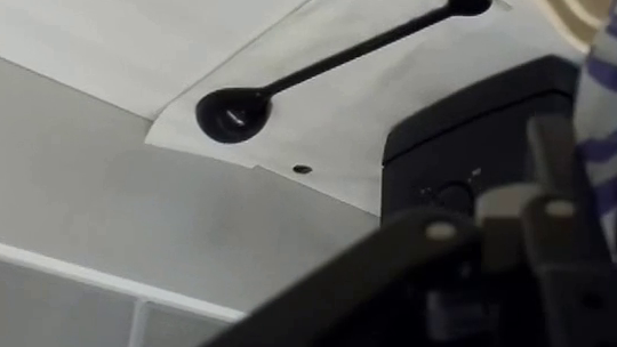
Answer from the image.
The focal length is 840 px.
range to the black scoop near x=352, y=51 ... 44.3cm.
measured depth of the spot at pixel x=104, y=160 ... 50.3cm.
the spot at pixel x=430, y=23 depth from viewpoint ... 41.5cm.
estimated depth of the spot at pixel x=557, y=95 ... 42.5cm.
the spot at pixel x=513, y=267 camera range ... 12.0cm.
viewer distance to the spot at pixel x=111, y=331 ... 48.8cm.
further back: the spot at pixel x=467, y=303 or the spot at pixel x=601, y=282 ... The spot at pixel x=467, y=303.
